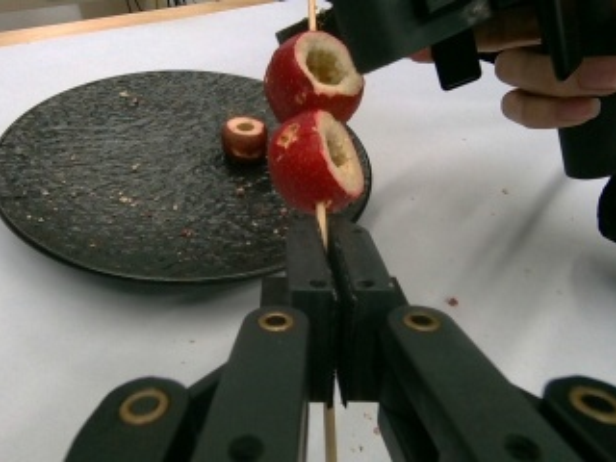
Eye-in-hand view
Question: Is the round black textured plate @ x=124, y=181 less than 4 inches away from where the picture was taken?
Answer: no

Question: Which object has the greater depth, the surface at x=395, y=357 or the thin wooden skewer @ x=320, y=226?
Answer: the thin wooden skewer @ x=320, y=226

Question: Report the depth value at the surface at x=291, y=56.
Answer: 5.0 inches

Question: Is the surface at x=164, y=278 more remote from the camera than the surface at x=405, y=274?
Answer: no

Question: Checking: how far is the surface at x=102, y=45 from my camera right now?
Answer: 14.7 inches

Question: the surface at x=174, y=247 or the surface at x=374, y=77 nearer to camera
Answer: the surface at x=174, y=247

